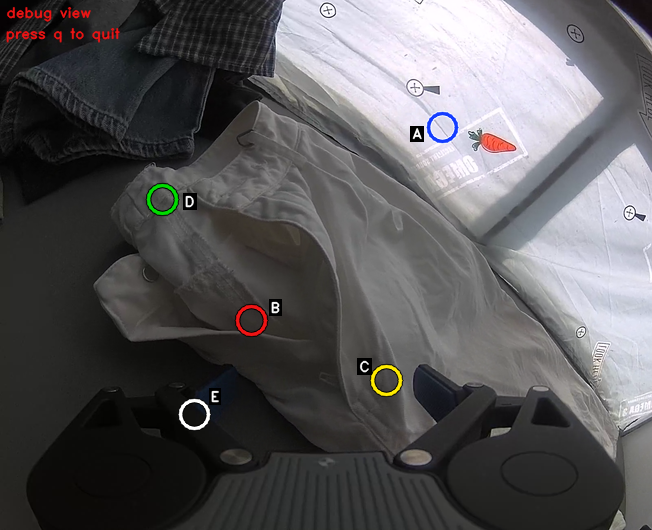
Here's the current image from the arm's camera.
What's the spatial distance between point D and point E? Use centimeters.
About 12.1 cm.
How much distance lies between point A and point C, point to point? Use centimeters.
About 40.2 cm.
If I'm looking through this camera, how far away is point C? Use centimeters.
About 14.4 cm.
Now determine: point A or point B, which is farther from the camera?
Point A.
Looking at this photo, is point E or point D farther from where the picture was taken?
Point D.
